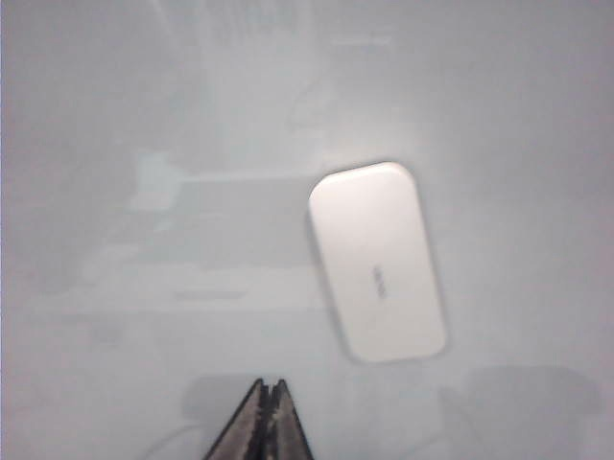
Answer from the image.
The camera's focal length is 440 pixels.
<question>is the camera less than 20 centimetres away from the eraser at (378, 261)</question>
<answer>no</answer>
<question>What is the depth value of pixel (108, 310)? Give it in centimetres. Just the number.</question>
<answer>30.7</answer>
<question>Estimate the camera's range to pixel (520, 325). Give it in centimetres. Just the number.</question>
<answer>28.1</answer>
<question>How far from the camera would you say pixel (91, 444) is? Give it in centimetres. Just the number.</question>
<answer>35.5</answer>
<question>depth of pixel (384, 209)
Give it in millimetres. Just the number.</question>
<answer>249</answer>
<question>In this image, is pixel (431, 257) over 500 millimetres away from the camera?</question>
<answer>no</answer>
